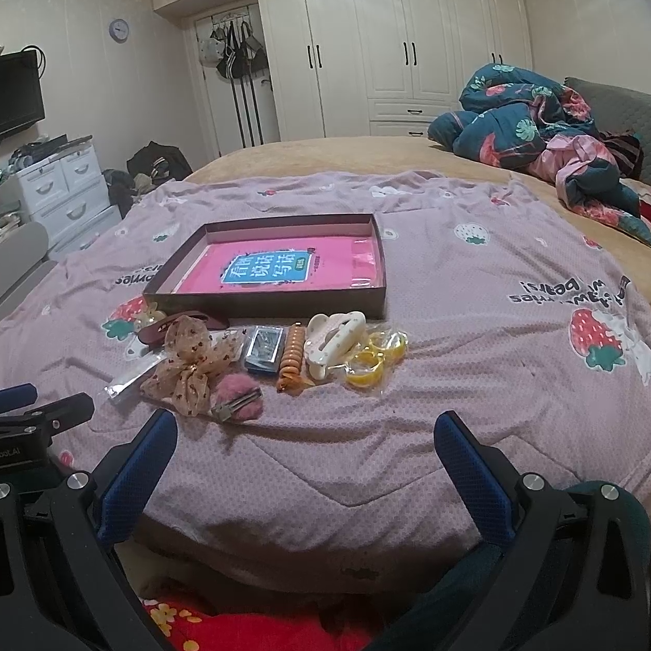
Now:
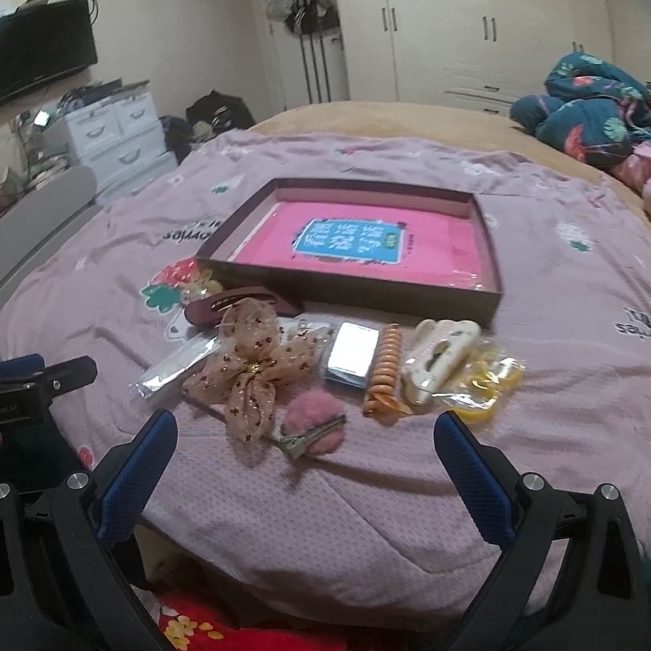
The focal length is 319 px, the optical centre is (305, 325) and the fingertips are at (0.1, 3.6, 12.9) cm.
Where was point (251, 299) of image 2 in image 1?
[187, 317]
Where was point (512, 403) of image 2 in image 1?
[401, 368]
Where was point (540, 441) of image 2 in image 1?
[428, 393]
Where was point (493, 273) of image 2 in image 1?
[382, 274]
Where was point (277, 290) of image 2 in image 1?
[209, 313]
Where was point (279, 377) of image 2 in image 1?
[211, 370]
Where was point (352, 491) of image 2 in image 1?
[272, 446]
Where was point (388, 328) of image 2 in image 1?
[293, 326]
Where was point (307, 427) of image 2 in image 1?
[231, 398]
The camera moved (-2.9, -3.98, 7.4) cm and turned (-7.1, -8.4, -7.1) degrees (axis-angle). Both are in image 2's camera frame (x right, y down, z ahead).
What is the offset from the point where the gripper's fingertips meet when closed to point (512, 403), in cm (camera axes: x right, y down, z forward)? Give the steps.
Match in image 1: (401, 368)
Lens distortion: too large to triangulate
Estimated depth ≈ 19.2 cm
Right of the camera ≈ 15.1 cm
Down from the camera ≈ 5.7 cm
From the fingertips = (right, down, depth) − fingertips = (15.1, 5.7, 19.2) − (0.1, 3.6, 12.9) = (15.0, 2.1, 6.3) cm
Between the fingers? no
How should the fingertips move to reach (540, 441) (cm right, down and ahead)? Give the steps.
Match in image 1: (428, 393)
Lens distortion: too large to triangulate
Estimated depth ≈ 16.6 cm
Right of the camera ≈ 16.4 cm
Down from the camera ≈ 8.1 cm
From the fingertips = (right, down, depth) − fingertips = (16.4, 8.1, 16.6) − (0.1, 3.6, 12.9) = (16.3, 4.5, 3.7) cm
Between the fingers? no
